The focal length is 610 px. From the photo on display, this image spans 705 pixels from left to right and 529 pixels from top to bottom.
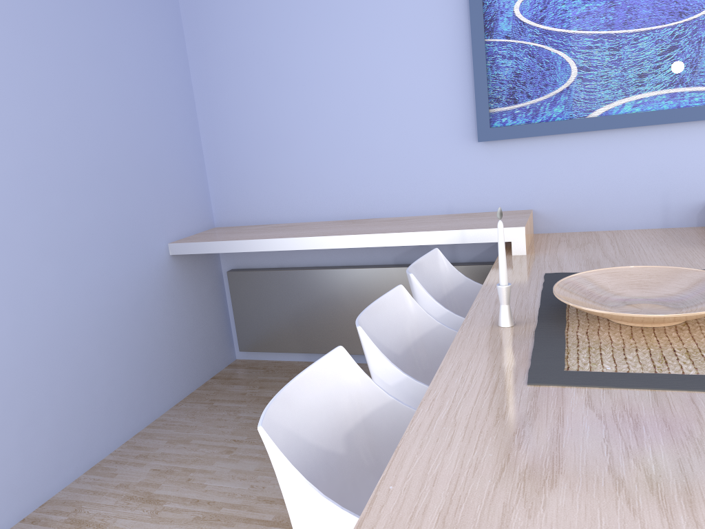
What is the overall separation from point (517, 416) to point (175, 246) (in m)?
2.38

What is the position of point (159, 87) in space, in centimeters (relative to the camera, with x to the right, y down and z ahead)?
(-101, -92, 320)

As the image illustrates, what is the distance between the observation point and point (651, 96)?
2.65 meters

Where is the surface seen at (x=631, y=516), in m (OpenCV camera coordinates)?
(0.42, 0.37, 0.91)

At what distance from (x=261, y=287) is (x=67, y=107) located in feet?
4.62

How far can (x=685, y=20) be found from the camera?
2.54m

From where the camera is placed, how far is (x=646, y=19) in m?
2.59

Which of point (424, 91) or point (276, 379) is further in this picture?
point (276, 379)

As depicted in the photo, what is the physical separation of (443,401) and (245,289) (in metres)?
2.39

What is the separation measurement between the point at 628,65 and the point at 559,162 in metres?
0.51

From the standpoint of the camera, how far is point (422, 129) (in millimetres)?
3089

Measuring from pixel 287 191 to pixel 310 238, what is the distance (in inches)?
23.3

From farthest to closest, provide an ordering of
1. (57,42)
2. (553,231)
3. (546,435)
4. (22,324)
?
1. (553,231)
2. (57,42)
3. (22,324)
4. (546,435)

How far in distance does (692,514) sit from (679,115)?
86.6 inches

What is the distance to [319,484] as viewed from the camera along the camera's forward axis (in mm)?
1401

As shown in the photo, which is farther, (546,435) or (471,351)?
(471,351)

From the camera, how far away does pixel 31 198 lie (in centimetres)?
244

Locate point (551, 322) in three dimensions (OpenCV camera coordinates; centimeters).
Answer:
(57, 17, 175)

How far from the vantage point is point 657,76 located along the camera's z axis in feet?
8.61

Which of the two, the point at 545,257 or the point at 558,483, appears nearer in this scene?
the point at 558,483

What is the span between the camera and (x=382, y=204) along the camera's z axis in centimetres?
326

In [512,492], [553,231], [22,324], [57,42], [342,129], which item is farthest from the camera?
[342,129]

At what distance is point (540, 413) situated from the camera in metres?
1.24
